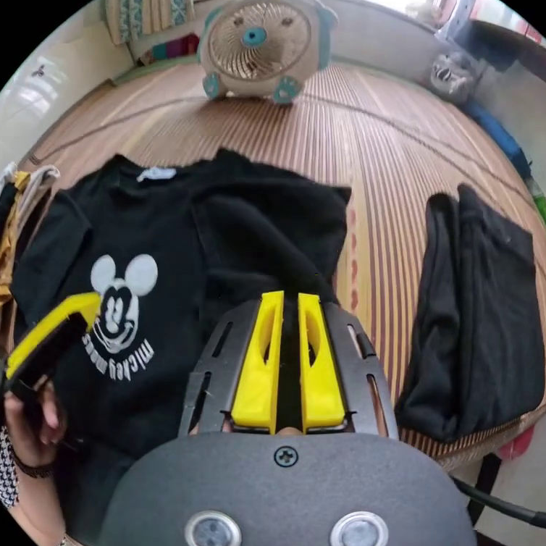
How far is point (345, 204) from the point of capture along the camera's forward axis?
0.992ft

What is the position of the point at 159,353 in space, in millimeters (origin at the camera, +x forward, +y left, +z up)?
(232, 153, -99)

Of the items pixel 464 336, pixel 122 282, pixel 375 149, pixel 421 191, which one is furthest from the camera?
pixel 375 149

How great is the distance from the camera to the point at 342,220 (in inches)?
10.94

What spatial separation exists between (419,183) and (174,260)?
1.584 ft

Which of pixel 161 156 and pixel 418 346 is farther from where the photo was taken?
pixel 161 156

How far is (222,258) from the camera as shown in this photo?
27.5 cm

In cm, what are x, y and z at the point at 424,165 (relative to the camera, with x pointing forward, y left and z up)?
(37.2, -35.6, 27.9)

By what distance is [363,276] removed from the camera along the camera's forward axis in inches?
10.52

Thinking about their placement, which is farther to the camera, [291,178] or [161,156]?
[161,156]

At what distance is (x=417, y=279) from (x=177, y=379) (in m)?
0.368

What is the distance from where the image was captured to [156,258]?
282mm

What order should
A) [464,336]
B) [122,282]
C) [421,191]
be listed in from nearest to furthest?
[464,336] < [122,282] < [421,191]

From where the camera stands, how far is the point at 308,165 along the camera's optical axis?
0.351 m

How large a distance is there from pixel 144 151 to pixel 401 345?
25.00 inches

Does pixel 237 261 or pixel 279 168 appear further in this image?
pixel 279 168

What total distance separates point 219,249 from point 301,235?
115 millimetres

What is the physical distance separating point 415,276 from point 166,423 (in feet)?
1.362

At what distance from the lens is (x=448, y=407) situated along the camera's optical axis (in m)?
0.158

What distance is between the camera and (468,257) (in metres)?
0.217

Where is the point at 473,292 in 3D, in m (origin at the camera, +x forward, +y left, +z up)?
(0.195, -0.282, -0.016)

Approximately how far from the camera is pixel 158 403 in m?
0.209

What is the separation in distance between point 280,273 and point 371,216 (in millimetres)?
187
